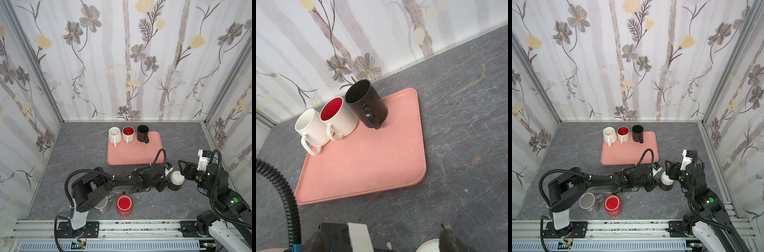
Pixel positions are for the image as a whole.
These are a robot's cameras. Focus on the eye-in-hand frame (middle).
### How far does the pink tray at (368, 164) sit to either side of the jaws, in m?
left 0.03

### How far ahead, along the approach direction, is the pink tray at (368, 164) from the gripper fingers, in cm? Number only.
30

